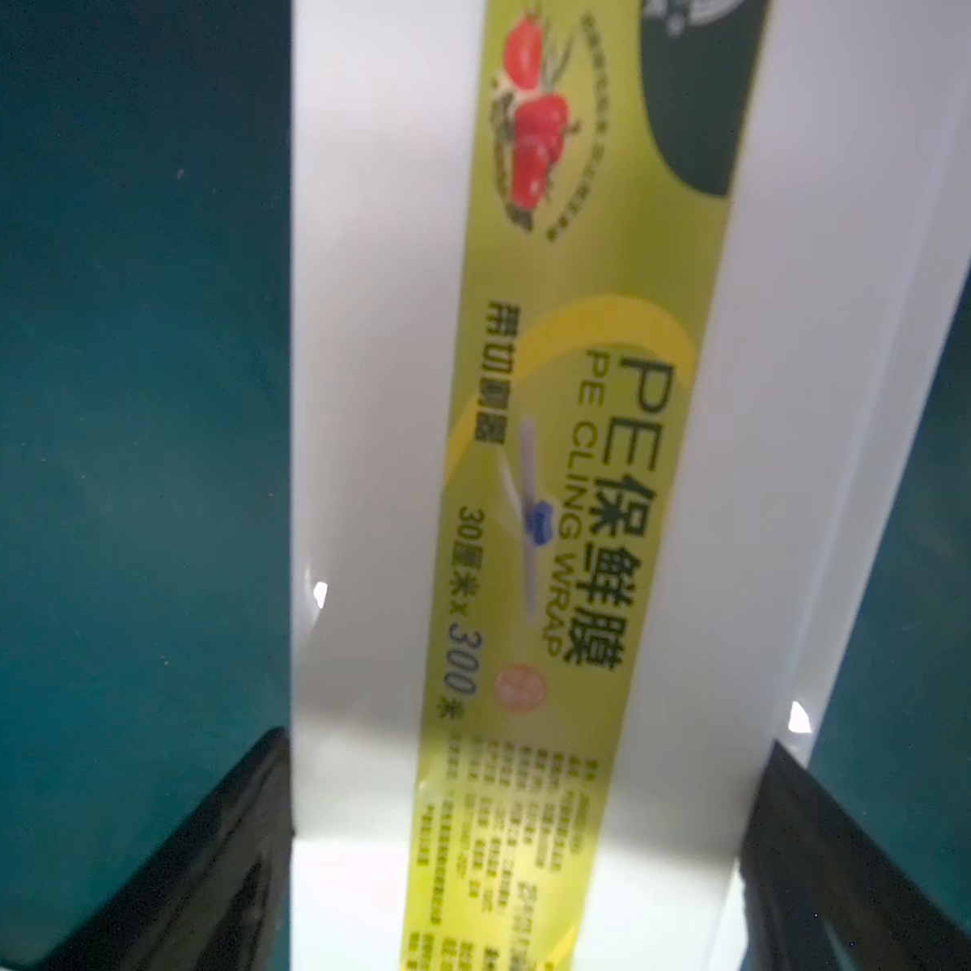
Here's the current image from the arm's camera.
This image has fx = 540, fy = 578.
Input: Before approaching the label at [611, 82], how far must I move horizontally and vertically to be lined up?
Output: Right: 1.1 cm, up: 9.6 cm.
Input: How far forward of the tool tip is the label, along the tool axis?
Output: 0.7 cm.
